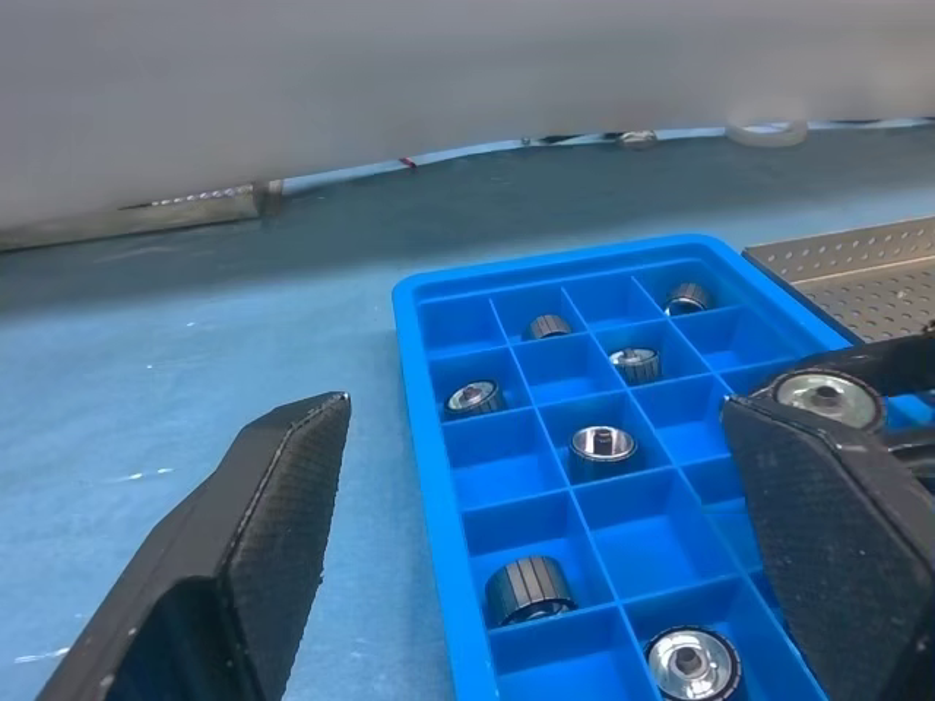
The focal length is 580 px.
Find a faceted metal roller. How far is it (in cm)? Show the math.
Position in the image: (690, 298)
Opposite edges: (666, 302), (709, 293)
Apparent span = sqrt((709 - 666)**2 + (302 - 293)**2) = 44 px
True span ~ 3.1 cm
Depth = focal length * true span / apparent span = 580 * 3.1 / 44 = 40.9 cm
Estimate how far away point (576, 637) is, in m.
0.222
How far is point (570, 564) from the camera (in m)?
0.261
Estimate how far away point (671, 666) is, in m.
0.209
